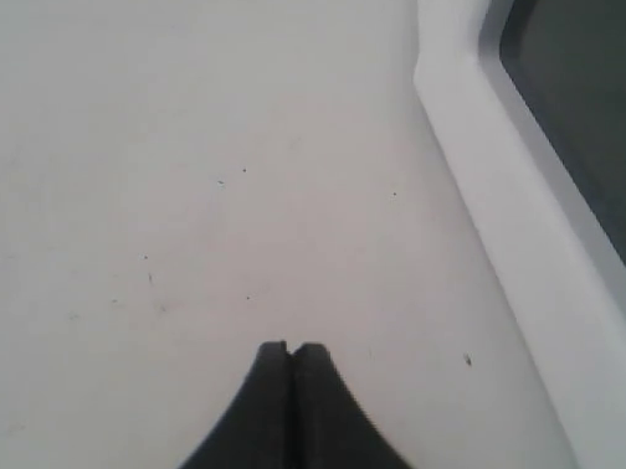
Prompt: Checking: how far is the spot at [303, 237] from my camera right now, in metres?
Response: about 0.296 metres

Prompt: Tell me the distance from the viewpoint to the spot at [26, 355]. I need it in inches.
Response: about 9.6 inches

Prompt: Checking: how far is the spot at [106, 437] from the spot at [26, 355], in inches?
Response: about 2.0 inches

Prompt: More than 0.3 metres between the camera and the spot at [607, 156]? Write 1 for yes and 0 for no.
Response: 0

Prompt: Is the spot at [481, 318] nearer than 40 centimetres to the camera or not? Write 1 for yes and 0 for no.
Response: 1

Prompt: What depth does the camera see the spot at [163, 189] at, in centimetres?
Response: about 30.8 centimetres

